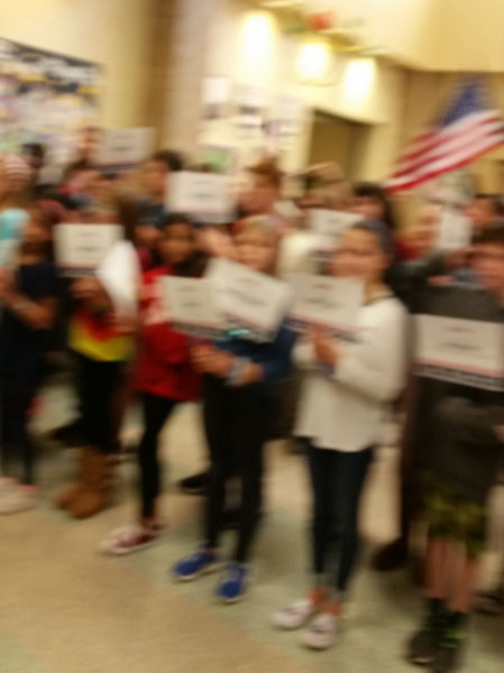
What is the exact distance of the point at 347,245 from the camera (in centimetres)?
233

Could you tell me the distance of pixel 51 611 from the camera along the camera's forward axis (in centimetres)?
245

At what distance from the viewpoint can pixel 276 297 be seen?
2.29m

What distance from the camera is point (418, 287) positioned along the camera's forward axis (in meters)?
2.63

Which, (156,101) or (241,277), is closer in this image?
(241,277)

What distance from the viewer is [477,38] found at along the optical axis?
28.1ft

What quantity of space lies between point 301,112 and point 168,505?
5.01 metres

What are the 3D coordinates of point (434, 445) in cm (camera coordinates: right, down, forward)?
(55, 33, 231)

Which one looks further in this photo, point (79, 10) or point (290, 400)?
point (79, 10)

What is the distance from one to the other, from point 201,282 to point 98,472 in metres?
1.19

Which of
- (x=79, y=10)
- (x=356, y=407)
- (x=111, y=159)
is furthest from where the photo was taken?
(x=79, y=10)

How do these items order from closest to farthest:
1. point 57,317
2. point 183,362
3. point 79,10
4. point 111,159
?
point 183,362 → point 57,317 → point 111,159 → point 79,10

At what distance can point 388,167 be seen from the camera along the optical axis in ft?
30.5

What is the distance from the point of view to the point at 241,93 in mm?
6582

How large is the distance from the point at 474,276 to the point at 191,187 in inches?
54.0

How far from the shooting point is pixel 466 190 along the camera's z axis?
4770 mm

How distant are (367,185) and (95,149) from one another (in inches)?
60.3

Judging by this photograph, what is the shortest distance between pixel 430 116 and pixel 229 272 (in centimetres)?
739

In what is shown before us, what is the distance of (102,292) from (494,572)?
1928 millimetres

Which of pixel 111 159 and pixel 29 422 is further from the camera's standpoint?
pixel 111 159

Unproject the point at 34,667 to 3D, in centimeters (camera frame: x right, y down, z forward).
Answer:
(-62, 94, 217)

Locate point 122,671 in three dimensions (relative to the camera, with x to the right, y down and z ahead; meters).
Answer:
(-0.37, 0.97, 2.21)

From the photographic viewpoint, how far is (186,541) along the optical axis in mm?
3041
